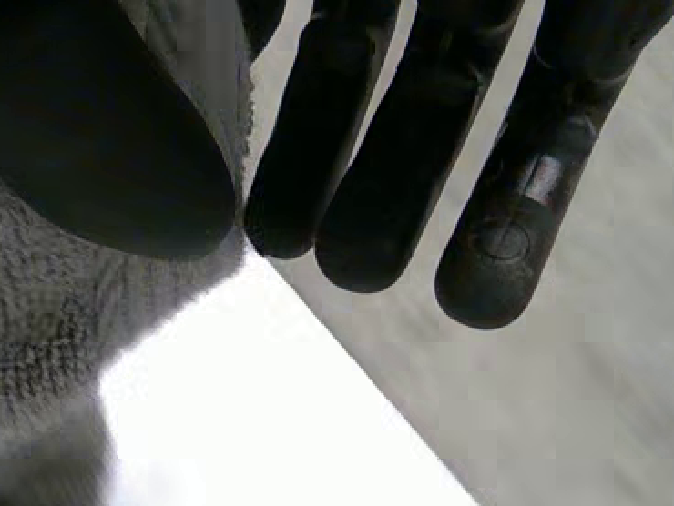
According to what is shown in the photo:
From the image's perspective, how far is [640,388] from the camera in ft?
1.972

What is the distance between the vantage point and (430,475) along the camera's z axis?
0.610 m

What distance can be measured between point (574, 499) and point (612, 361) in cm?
12.3

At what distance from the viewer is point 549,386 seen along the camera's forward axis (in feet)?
2.051

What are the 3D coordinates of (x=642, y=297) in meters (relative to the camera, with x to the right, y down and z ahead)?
(0.242, 0.037, 0.600)

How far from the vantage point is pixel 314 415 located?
0.538 metres

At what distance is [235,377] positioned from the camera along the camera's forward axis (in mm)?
495

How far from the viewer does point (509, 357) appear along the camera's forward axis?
0.636 metres

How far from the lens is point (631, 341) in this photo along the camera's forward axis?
604 mm

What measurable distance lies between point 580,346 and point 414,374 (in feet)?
0.468

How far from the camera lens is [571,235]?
0.617 metres

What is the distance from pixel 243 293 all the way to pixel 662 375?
344 millimetres

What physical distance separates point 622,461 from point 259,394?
1.035ft

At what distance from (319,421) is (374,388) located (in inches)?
4.75

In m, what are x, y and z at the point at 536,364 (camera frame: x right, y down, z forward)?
(0.169, 0.096, 0.628)

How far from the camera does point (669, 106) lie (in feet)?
1.934

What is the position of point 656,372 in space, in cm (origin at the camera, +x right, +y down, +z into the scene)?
(25.4, 9.6, 59.7)

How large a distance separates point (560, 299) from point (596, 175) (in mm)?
104
